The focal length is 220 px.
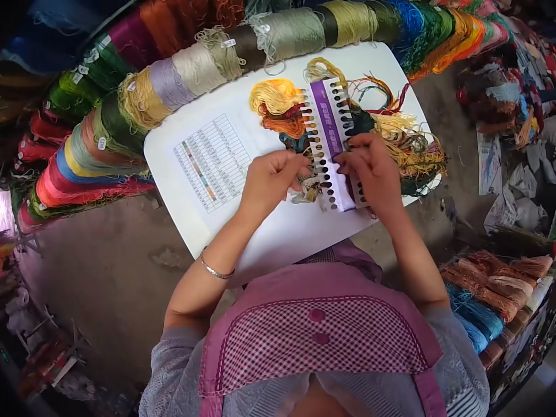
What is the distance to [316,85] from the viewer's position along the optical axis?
343 millimetres

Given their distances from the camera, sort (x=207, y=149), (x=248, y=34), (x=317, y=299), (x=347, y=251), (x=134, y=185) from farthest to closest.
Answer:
(x=134, y=185), (x=347, y=251), (x=207, y=149), (x=248, y=34), (x=317, y=299)

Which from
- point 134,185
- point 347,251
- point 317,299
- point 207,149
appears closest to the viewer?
point 317,299

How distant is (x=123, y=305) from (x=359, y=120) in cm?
205.3

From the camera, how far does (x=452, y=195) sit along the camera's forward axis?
122.7cm

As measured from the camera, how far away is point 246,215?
0.994ft

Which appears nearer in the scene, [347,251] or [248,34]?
[248,34]

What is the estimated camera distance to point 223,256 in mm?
305

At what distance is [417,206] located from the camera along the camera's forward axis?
1260mm

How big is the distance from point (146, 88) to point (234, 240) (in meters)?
0.309

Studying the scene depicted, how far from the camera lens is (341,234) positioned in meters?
0.418

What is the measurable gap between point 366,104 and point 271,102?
190mm

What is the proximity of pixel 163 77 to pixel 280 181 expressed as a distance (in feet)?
0.905

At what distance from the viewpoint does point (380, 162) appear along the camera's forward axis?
0.280 meters

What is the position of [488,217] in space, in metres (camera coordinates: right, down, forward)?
(1.852, 0.075, 1.211)

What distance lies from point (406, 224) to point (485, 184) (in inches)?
71.84

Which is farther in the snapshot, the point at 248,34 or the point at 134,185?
the point at 134,185

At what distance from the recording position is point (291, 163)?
32.4 cm

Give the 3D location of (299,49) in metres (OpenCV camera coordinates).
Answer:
(0.036, -0.290, 0.315)

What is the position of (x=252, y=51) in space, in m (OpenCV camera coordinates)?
(-0.047, -0.265, 0.293)

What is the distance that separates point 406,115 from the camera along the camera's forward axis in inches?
14.55

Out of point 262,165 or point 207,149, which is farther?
point 207,149

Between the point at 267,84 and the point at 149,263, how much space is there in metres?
1.479
